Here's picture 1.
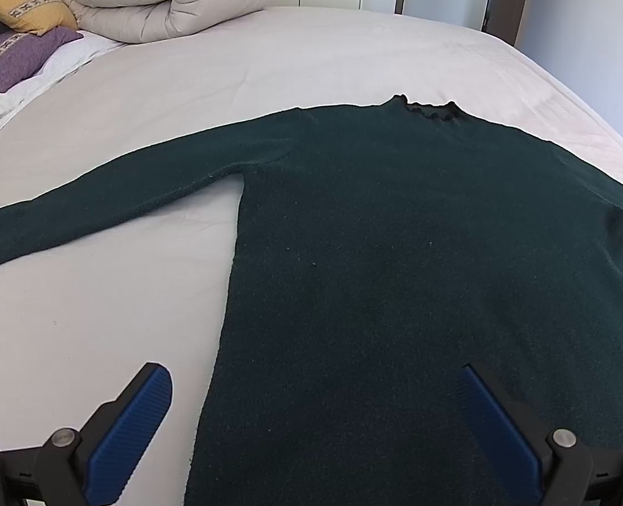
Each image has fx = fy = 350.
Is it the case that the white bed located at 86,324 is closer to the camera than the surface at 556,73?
yes
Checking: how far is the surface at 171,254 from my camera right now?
283 millimeters
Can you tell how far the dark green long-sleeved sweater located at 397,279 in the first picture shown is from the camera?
249 millimeters
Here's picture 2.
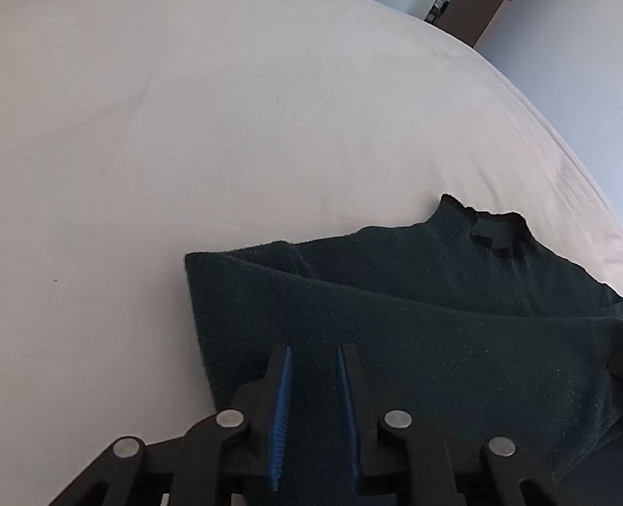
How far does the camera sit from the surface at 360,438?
70 millimeters
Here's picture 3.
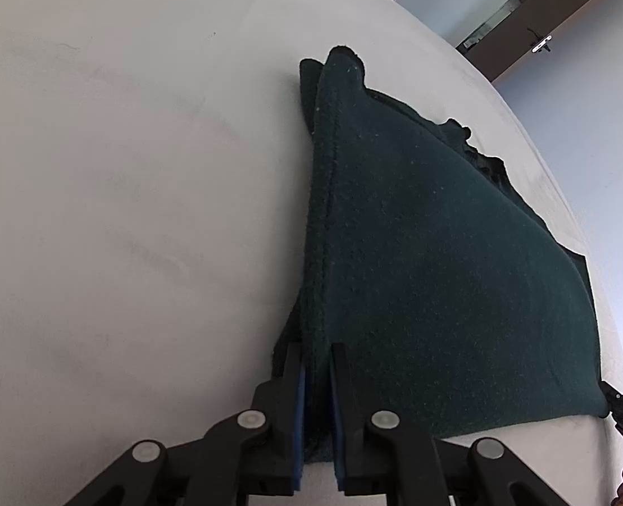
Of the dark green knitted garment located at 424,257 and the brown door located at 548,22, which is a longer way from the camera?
the brown door
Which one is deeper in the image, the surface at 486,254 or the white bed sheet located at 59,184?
the surface at 486,254
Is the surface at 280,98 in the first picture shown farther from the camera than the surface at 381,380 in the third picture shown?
yes
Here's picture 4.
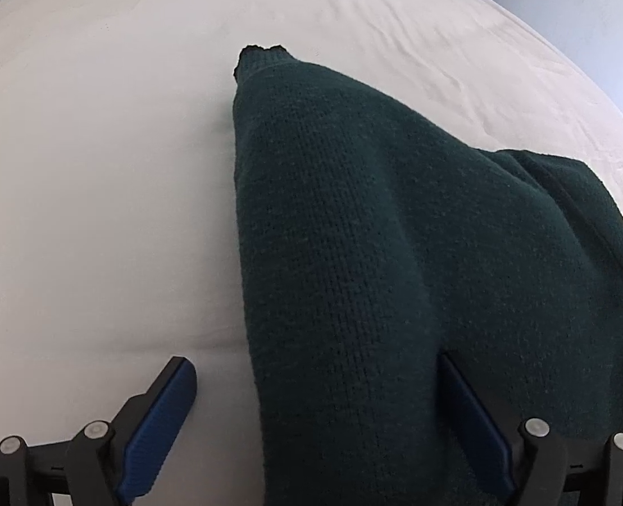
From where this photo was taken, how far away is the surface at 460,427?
82 millimeters
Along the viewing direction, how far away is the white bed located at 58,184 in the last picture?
159 millimeters
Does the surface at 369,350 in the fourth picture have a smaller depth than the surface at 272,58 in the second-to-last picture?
yes
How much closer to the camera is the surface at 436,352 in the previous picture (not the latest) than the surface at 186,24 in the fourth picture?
141 millimeters
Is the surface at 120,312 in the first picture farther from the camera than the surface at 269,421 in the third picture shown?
yes
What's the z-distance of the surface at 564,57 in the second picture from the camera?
1185 millimeters
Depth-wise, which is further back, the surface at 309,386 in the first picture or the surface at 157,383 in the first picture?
the surface at 309,386 in the first picture
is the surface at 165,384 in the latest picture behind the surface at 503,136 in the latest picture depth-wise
no
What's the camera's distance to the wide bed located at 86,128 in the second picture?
206 millimeters
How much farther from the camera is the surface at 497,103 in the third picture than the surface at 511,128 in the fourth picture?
611 millimeters
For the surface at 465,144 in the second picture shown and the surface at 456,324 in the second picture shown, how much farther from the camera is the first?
194 millimeters
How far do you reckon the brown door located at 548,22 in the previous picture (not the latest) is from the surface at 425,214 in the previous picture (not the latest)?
2434 millimeters
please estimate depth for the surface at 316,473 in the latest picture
78 millimeters
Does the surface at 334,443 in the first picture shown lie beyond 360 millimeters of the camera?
no
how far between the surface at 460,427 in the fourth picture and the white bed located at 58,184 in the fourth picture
223 millimeters
